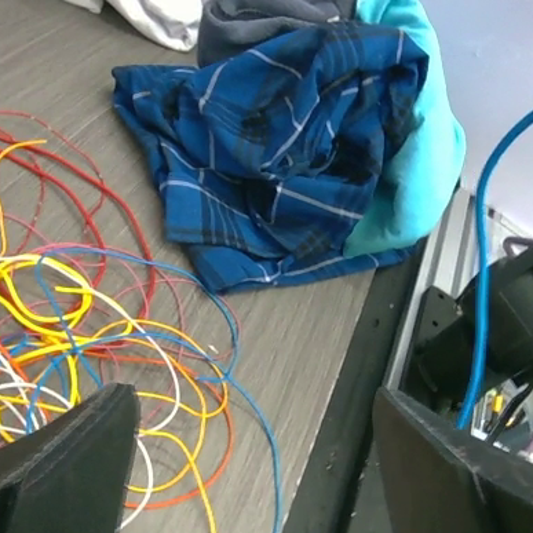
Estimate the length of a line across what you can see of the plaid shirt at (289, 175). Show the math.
Physical size ≈ 19.5 cm
Edges: (262, 44), (311, 280)
Size in pixels = √((311 − 262)² + (280 − 44)²) = 241 px
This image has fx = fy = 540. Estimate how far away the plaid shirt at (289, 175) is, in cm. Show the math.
Distance from the camera = focal length × physical size / size in pixels = 540 × 19.5 / 241 = 43.7 cm
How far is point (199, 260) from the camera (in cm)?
41.6
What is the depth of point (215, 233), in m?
0.421
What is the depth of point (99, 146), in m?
0.450
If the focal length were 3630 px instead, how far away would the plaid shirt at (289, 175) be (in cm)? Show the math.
Distance from the camera = focal length × physical size / size in pixels = 3630 × 19.5 / 241 = 293.7 cm
